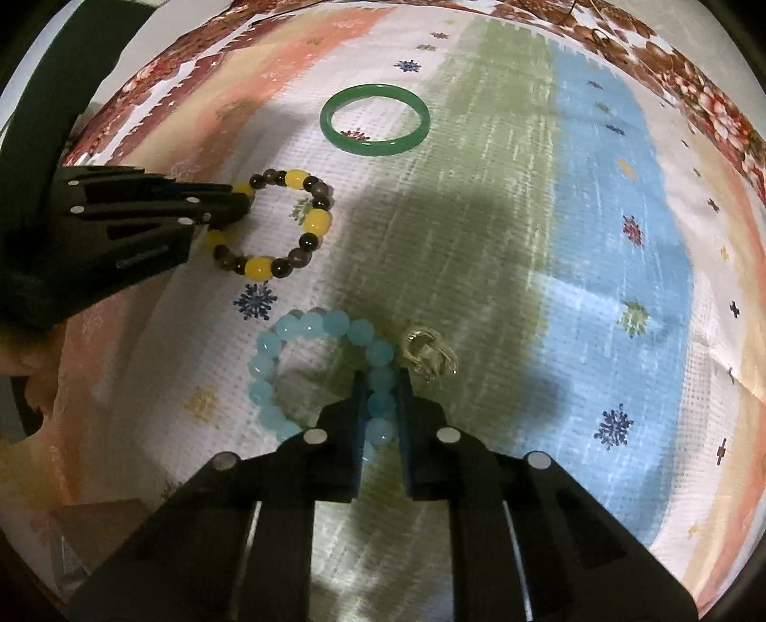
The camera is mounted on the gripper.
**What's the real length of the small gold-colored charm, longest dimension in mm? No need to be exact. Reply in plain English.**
Probably 25 mm.

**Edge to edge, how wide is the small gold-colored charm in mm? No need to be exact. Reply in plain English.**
17 mm wide.

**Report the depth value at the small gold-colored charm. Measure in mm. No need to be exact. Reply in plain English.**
That's 120 mm.

